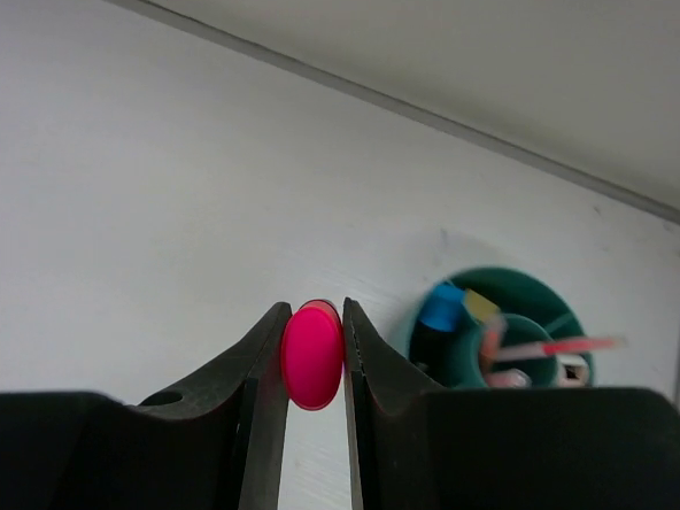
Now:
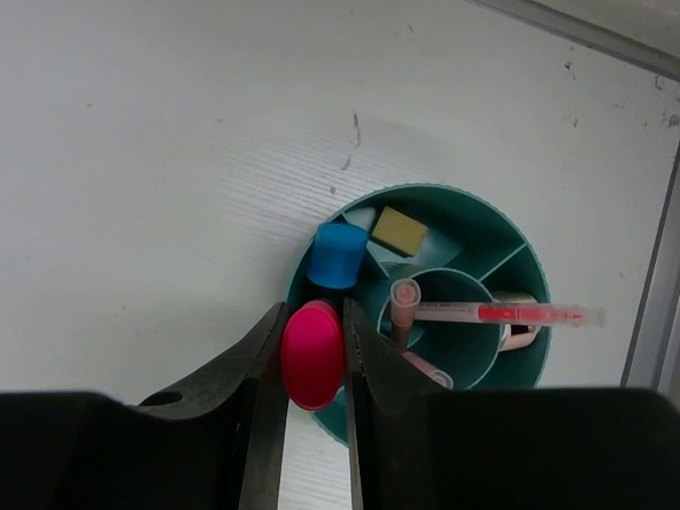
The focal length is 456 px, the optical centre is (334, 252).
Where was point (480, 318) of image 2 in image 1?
[544, 352]
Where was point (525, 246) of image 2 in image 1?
[572, 316]
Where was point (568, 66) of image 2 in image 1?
[596, 209]
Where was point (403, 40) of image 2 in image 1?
[477, 184]
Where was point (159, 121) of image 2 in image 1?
[309, 222]
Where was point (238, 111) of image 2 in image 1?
[362, 221]
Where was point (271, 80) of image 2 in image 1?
[386, 203]
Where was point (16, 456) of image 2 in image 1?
on the gripper
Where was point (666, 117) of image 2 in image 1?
[677, 251]
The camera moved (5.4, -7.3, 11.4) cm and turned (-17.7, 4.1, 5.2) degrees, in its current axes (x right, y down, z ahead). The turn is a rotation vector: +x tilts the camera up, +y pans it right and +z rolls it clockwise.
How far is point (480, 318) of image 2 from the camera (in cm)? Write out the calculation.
Match in image 1: (544, 352)
Lens distortion: small
With the camera's turn undone = (544, 352) rotated by (17.7, -4.1, -5.2) degrees = (505, 192)
Shift in y = 192 - 318 = -126 px
Pixels from centre = 192 - 252 = -60 px
Depth = (focal length · move down - pixels from centre · move ahead) / shift = (456 · (-7.3) - (-60) · 11.4) / (-126) = (-3328.8 - (-684)) / (-126) = -2644.8 / (-126) = 21.0 cm
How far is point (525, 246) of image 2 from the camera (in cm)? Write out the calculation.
Match in image 1: (572, 316)
Lens distortion: small
With the camera's turn undone = (572, 316) rotated by (17.7, -4.1, -5.2) degrees = (533, 154)
Shift in y = 154 - 246 = -92 px
Pixels from centre = 154 - 252 = -98 px
Depth = (focal length · move down - pixels from centre · move ahead) / shift = (456 · (-7.3) - (-98) · 11.4) / (-92) = (-3328.8 - (-1117.2)) / (-92) = -2211.6 / (-92) = 24.0 cm
